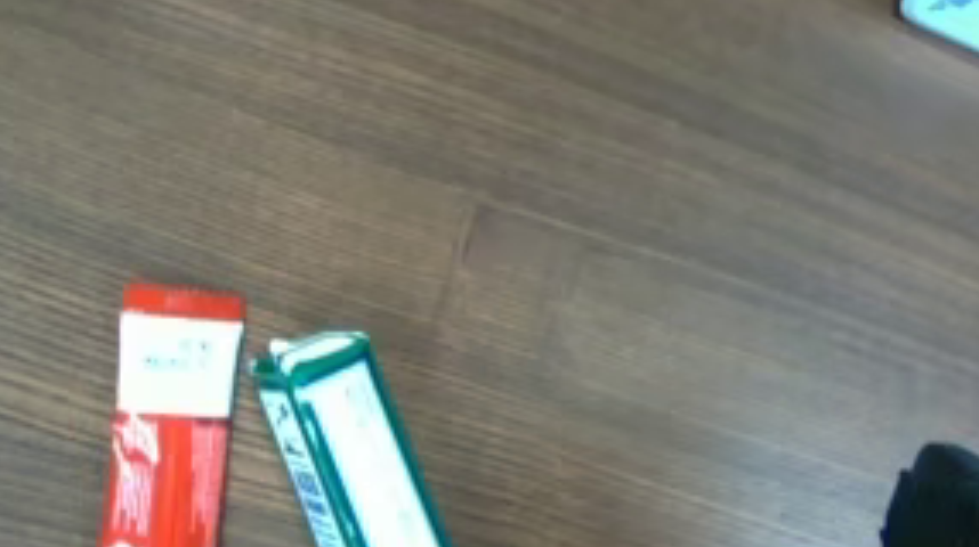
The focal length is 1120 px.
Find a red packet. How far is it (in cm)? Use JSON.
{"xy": [172, 381], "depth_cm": 28.9}
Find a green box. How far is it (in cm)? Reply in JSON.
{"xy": [323, 391], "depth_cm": 27.4}
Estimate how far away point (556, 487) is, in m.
0.324
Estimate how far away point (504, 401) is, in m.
0.324
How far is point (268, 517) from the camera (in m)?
0.297
